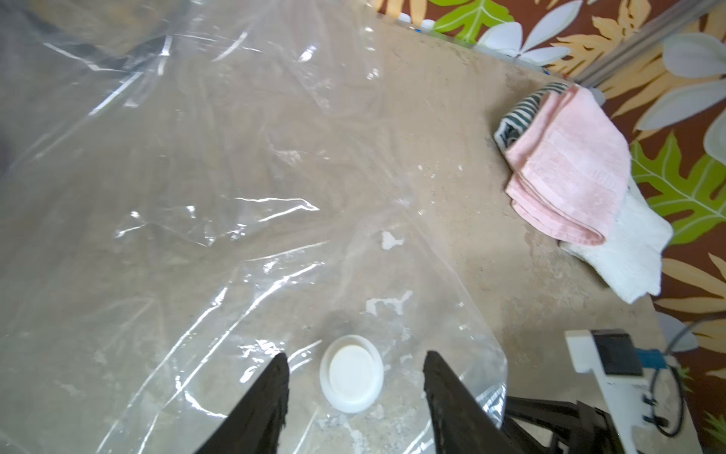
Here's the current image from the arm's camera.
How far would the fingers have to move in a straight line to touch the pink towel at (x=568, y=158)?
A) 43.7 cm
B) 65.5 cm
A) 43.7 cm
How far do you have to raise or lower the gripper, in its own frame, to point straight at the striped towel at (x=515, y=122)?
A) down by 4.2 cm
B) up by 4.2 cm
B) up by 4.2 cm
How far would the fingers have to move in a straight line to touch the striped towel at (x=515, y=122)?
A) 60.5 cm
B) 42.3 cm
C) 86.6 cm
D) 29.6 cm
B) 42.3 cm
